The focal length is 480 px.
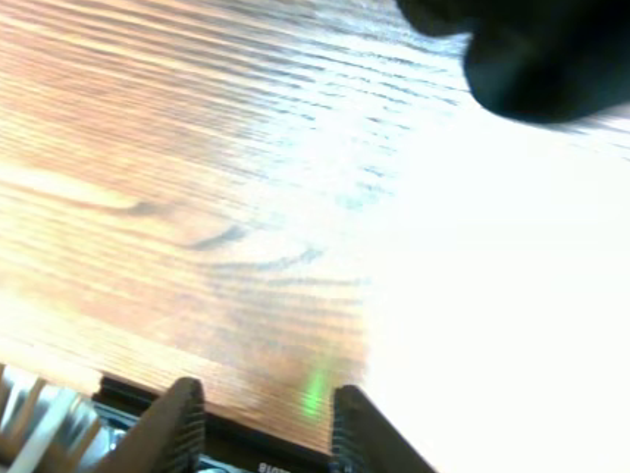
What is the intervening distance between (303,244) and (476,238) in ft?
0.18

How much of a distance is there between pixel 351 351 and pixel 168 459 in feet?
0.51

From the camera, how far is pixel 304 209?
0.15 metres

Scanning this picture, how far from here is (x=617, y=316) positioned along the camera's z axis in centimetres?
15.5

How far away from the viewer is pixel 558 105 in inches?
4.31

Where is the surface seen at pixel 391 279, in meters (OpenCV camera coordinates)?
(0.026, 0.015, 0.170)

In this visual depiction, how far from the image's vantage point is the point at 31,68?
13.7 cm

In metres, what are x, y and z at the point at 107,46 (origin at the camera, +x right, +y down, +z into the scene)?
(-0.057, -0.052, 0.125)

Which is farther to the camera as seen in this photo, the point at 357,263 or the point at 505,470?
the point at 505,470

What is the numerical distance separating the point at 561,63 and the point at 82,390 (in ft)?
1.33

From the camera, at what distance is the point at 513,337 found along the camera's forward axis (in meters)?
0.18

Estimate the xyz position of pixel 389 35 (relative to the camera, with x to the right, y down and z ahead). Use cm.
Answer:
(1.6, -4.4, 10.6)

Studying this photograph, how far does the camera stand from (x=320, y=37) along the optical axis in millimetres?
110

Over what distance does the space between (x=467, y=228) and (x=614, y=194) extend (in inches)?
1.42

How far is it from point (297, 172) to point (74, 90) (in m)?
0.07

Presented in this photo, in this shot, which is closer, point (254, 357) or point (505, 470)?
point (254, 357)

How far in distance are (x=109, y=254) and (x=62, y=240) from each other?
24 mm

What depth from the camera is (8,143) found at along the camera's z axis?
16.6 cm

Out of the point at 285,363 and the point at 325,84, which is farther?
the point at 285,363

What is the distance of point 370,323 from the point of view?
0.634ft

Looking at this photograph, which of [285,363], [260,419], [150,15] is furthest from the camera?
[260,419]

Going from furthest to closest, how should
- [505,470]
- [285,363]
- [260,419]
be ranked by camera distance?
1. [260,419]
2. [505,470]
3. [285,363]

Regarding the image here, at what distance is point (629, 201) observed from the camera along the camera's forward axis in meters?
0.12
